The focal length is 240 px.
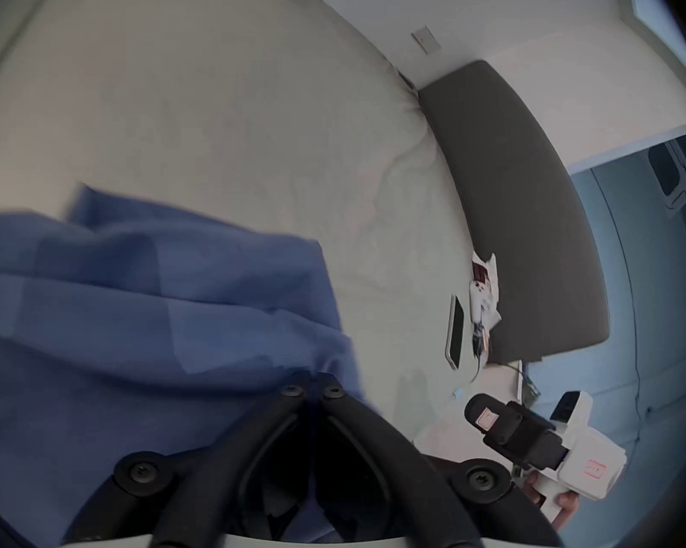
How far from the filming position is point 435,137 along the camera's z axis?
1005mm

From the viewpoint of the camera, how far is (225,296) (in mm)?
124

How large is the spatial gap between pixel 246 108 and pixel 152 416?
0.809 ft

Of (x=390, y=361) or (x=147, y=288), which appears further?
(x=390, y=361)

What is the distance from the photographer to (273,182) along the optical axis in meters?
0.190

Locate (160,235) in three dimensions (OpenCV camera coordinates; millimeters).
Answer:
(-95, -20, 103)

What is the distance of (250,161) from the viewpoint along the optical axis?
0.175m

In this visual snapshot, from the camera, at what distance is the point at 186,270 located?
0.359 feet

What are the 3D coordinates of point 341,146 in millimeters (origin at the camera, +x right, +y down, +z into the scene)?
(0, -167, 291)

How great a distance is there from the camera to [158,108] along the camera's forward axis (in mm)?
115

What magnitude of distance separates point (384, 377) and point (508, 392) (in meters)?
0.833

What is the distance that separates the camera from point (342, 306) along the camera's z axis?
0.222 metres

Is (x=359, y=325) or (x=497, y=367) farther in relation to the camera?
(x=497, y=367)

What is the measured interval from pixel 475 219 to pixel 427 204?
50.8 centimetres

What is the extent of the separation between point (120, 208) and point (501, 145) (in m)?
1.215

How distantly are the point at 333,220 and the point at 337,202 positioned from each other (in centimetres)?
2.6

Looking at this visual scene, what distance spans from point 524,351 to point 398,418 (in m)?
0.742

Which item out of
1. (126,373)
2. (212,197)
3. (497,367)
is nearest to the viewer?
(126,373)

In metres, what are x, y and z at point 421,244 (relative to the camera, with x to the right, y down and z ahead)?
(0.141, -0.051, 0.423)

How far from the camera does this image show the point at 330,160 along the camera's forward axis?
26.3 cm

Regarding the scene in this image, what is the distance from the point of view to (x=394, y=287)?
0.308 metres

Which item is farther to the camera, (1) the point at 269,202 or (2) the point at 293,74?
(2) the point at 293,74

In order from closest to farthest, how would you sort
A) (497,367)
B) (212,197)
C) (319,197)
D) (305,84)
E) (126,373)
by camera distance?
(126,373)
(212,197)
(319,197)
(305,84)
(497,367)
